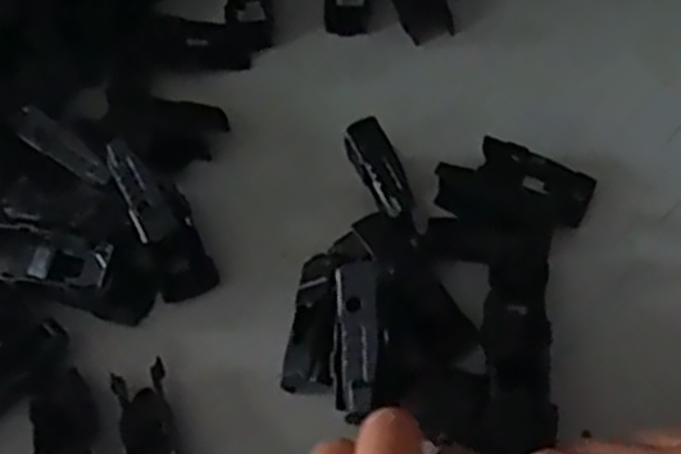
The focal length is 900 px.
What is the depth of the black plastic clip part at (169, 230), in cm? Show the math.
Edges: (118, 138), (186, 299)
True size: about 7.2 cm
Size in pixels = sqrt((186 - 118)^2 + (299 - 138)^2) = 175 px
Depth = focal length * true size / size in pixels = 900 * 7.2 / 175 = 37.0 cm
